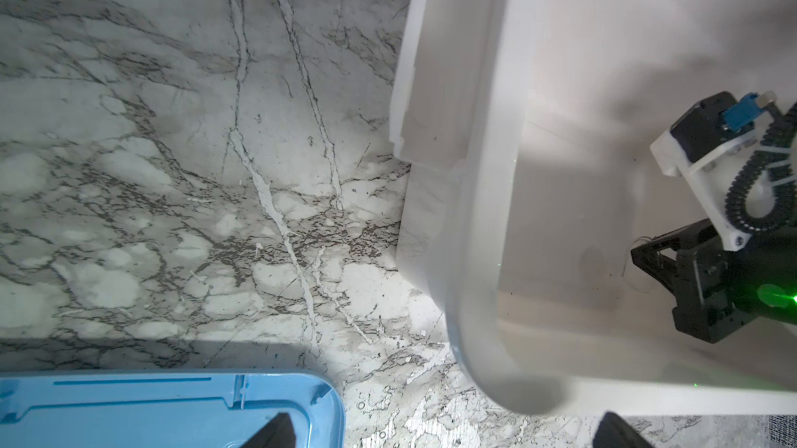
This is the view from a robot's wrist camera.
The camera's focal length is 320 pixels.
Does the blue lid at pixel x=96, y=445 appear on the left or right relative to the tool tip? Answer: left
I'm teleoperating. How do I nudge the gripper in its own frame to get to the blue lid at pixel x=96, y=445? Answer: left 0.198 m, then down 0.085 m, then forward 0.056 m
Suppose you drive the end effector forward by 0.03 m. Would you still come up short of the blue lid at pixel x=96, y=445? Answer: yes
